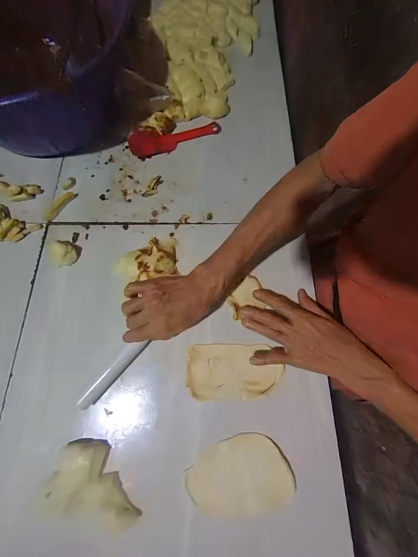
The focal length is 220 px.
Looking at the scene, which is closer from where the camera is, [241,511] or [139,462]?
[241,511]

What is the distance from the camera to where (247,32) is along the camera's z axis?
0.61 meters

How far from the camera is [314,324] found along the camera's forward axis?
300mm

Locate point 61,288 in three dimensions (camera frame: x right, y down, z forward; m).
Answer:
(-0.302, 0.021, 0.446)

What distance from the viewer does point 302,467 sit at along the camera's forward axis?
13.68 inches

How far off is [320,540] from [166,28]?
3.500 feet

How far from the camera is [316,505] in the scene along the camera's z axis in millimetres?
314

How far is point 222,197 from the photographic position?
43.0 cm

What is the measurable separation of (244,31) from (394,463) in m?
1.03

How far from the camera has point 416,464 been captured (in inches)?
12.60

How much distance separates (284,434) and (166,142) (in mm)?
611

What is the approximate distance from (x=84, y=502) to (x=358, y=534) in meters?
0.37

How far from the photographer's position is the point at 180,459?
31.9 cm

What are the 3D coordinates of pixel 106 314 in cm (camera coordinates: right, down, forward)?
(-22.9, 8.0, 48.5)

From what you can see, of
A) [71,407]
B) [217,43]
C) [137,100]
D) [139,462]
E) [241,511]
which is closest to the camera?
[241,511]

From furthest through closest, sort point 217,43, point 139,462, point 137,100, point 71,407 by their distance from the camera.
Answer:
point 217,43, point 137,100, point 71,407, point 139,462

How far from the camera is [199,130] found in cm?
47.7

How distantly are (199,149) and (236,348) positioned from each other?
0.42 meters

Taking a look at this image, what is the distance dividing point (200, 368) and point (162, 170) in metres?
0.39

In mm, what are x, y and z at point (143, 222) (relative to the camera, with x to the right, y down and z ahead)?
(-128, -109, 421)

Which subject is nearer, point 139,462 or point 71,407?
point 139,462

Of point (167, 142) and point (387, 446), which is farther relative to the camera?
point (167, 142)

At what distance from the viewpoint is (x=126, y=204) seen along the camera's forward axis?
1.407 ft
